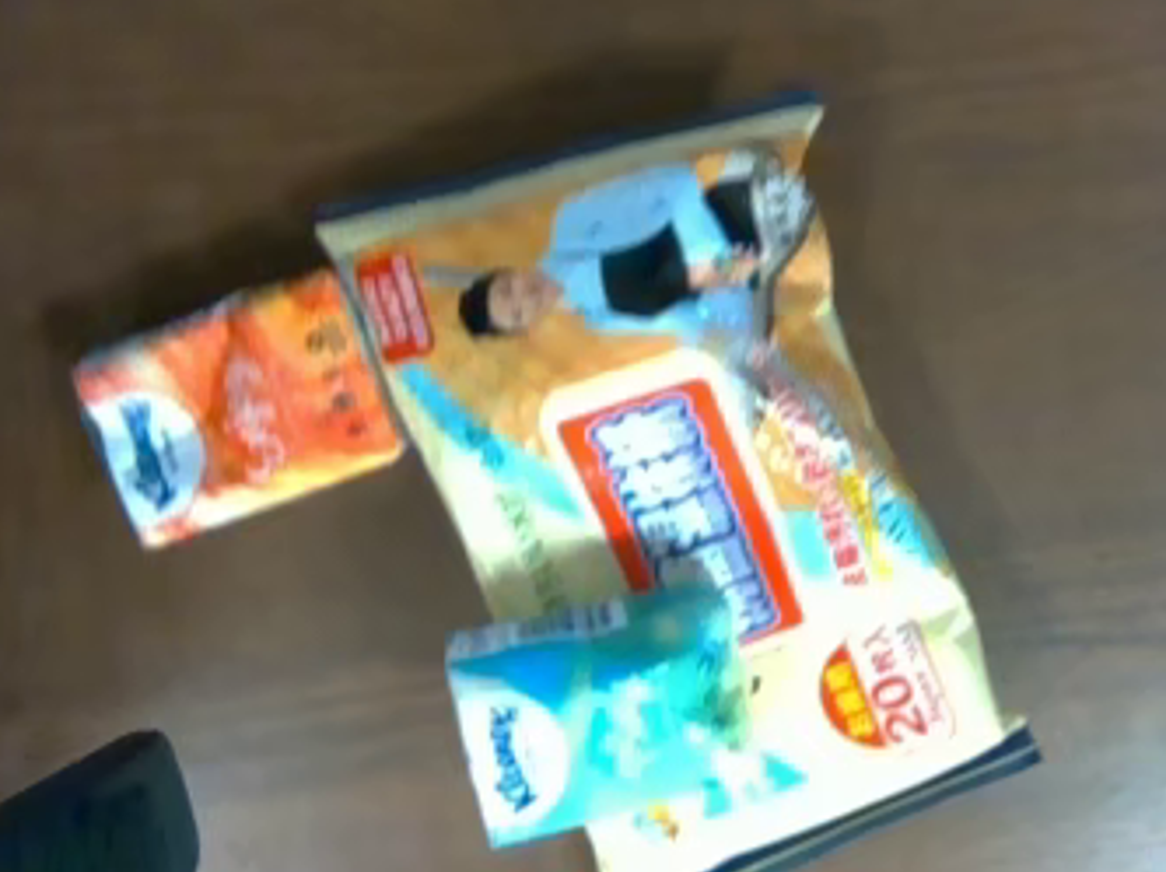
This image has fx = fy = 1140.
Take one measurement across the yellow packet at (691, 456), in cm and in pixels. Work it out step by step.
Real size ≈ 20.9 cm
Opposite edges: (564, 160), (853, 833)
Size in pixels = sqrt((853 - 564)^2 + (833 - 160)^2) = 732 px
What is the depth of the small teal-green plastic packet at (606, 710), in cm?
28.9
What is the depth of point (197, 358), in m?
0.297
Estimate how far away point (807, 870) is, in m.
0.364
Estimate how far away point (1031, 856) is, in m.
0.370
